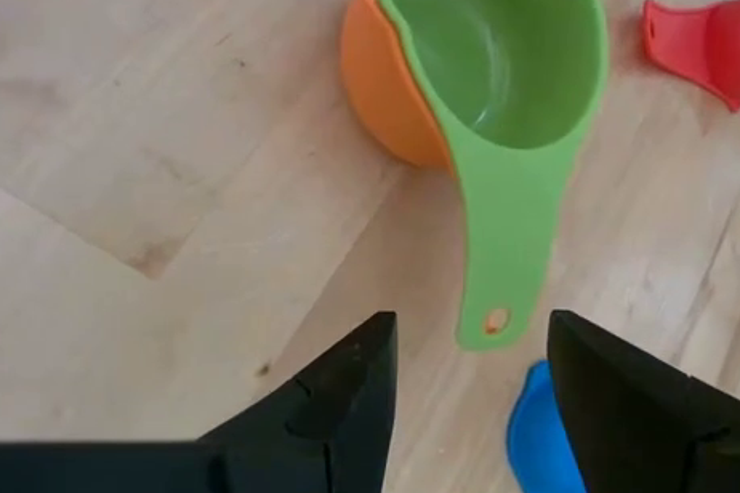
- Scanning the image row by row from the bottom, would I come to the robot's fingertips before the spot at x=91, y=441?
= no
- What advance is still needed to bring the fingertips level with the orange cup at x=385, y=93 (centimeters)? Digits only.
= 6.8
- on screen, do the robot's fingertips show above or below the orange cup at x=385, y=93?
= below
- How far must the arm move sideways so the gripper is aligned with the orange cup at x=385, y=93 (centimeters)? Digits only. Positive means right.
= -2.4
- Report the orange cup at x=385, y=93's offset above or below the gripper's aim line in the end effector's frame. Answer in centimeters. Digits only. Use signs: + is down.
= -4.6
